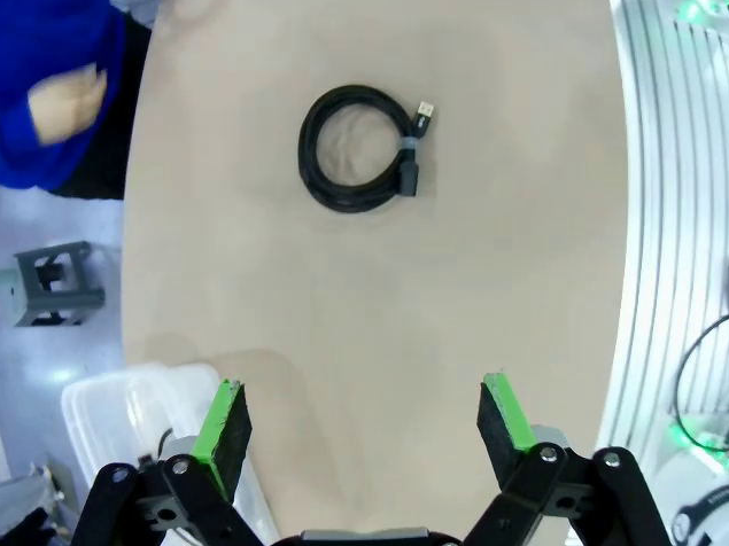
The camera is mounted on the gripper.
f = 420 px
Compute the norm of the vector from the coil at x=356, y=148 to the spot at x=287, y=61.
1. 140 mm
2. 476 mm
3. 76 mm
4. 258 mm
1. 140 mm
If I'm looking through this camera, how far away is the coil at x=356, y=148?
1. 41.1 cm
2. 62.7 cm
1. 41.1 cm
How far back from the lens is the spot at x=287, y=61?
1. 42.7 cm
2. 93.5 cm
1. 42.7 cm
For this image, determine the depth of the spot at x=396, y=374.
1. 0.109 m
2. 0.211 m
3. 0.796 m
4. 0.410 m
4. 0.410 m
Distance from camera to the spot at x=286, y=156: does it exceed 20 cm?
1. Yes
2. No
1. Yes
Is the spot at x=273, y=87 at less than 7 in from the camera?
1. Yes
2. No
2. No
